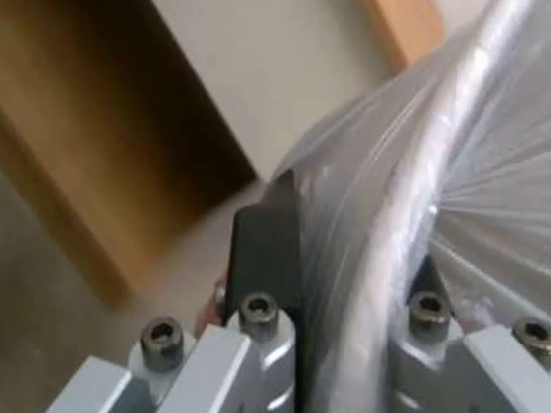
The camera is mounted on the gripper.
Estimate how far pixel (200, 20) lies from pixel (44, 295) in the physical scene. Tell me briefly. As the crow flies, pixel (44, 295) to pixel (200, 20) is 32 centimetres.
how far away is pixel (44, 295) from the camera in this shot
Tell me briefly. The camera's distance to pixel (44, 295) comes out to 57 centimetres.
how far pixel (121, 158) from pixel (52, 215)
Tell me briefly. The 3D distance between pixel (121, 158) and pixel (52, 215) comes to 11 centimetres.
